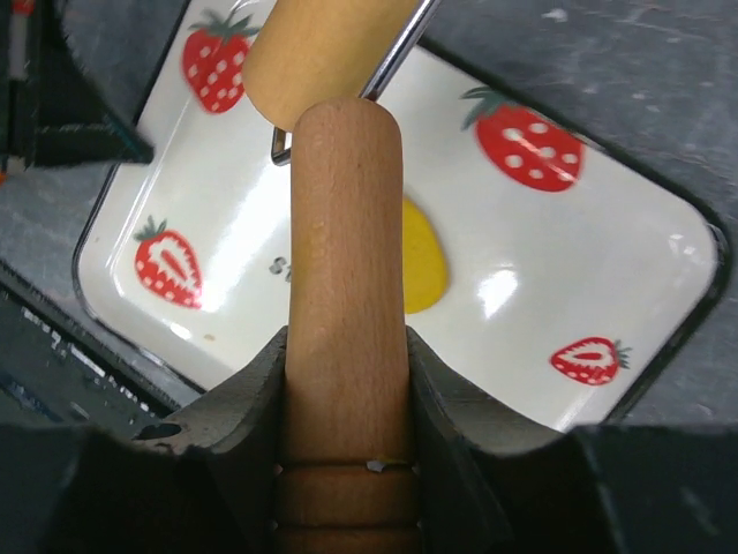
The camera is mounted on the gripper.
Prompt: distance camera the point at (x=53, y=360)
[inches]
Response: 14.4 inches

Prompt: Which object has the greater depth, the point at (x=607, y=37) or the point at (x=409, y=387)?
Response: the point at (x=607, y=37)

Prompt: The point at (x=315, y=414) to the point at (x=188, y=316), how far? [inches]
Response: 10.5 inches

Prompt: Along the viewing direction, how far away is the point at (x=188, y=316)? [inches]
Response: 13.5 inches

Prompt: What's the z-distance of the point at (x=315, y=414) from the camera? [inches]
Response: 4.0 inches

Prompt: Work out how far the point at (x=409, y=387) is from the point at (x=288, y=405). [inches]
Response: 1.1 inches

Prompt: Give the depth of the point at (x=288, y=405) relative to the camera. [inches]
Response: 4.2 inches

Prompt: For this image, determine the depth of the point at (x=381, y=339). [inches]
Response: 4.3 inches

